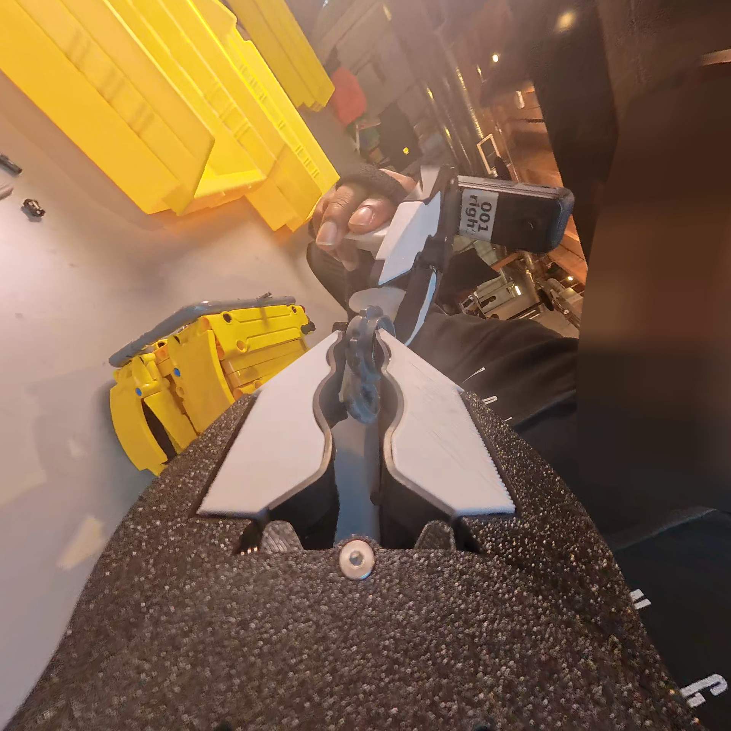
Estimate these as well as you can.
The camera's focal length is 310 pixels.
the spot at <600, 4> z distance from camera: 259.4 centimetres.
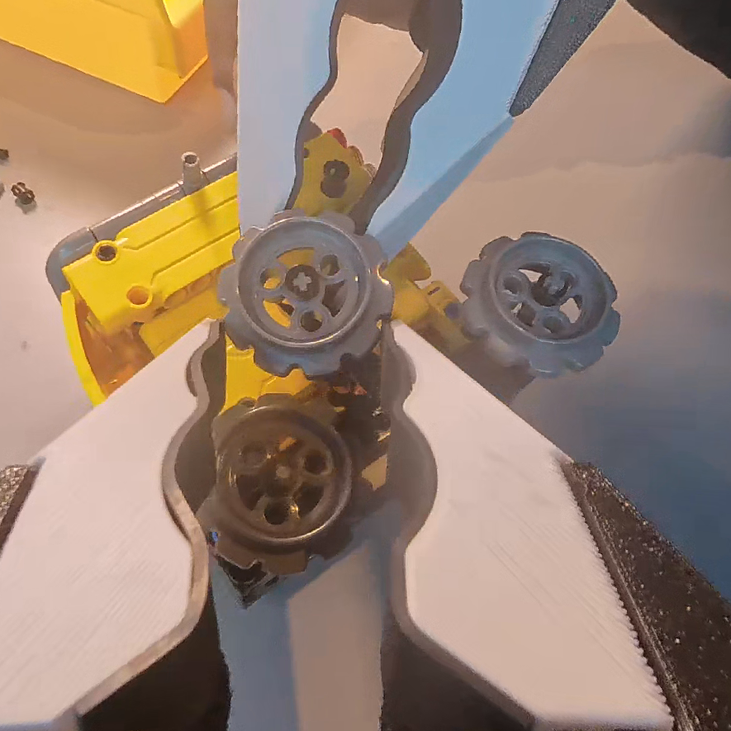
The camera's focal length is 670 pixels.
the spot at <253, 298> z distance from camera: 14.9 centimetres.
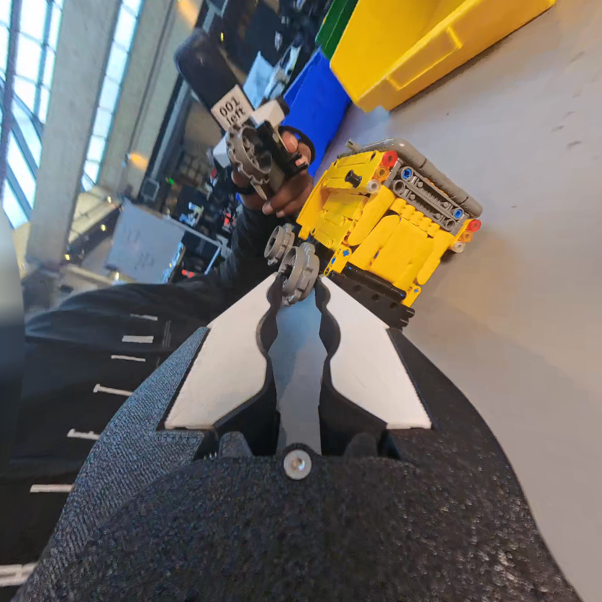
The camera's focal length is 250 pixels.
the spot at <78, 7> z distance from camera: 342.1 centimetres.
